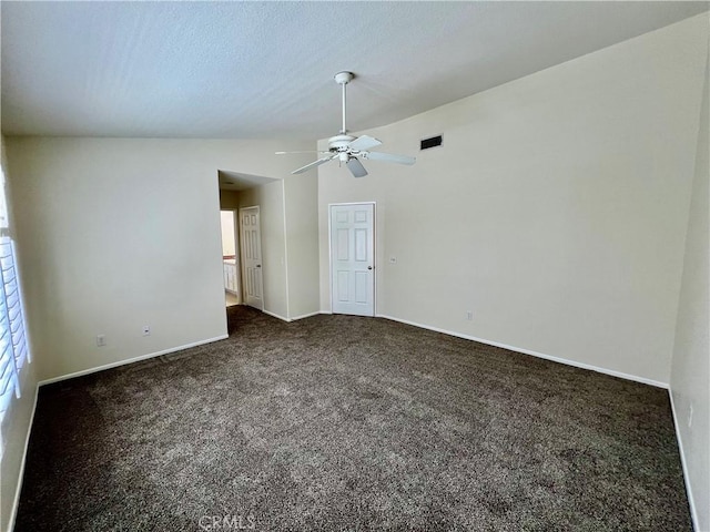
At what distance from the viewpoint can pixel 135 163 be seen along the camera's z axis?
3.78 meters

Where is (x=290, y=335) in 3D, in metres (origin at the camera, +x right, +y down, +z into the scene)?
(-0.97, 1.03, 4.72)

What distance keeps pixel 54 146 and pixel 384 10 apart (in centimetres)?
358

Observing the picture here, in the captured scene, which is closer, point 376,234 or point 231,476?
point 231,476

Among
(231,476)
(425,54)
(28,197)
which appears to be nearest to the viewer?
(231,476)

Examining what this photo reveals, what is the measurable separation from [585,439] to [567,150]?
2.75 m

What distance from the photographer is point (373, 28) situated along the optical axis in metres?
2.15

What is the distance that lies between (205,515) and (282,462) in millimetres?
519

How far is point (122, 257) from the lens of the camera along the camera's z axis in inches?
148

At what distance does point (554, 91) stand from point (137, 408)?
16.9ft

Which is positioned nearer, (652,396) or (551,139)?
(652,396)

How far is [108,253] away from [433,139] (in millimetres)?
4358

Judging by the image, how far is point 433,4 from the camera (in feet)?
6.51

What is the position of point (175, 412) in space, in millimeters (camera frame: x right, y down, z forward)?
(-1566, 1285, 2775)

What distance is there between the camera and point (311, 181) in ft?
18.2

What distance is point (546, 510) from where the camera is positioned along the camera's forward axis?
1.75 metres

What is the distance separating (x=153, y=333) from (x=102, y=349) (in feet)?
1.73

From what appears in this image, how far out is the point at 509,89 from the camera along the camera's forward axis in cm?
367

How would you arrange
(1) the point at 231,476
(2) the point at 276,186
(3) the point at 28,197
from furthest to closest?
(2) the point at 276,186, (3) the point at 28,197, (1) the point at 231,476

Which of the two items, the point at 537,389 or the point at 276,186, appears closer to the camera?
the point at 537,389

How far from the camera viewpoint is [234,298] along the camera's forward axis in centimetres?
741

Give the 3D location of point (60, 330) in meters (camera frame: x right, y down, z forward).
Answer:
(-3.21, 0.71, 3.46)

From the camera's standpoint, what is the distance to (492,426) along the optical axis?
8.22 feet
